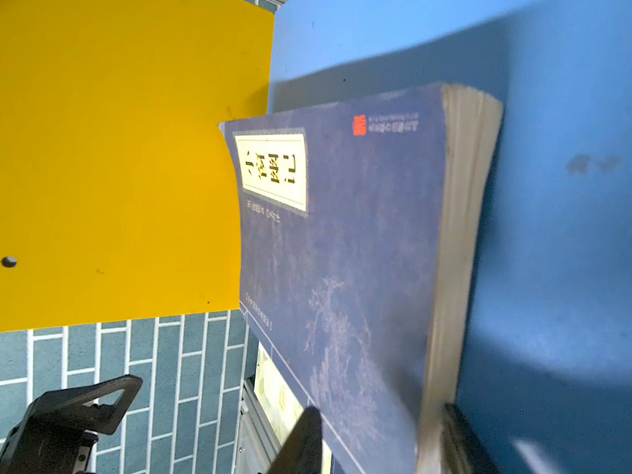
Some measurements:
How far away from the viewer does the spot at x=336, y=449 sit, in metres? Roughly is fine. 0.13 metres
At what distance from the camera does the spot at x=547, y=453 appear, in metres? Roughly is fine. 0.07 metres
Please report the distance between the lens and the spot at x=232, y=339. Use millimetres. 741 millimetres
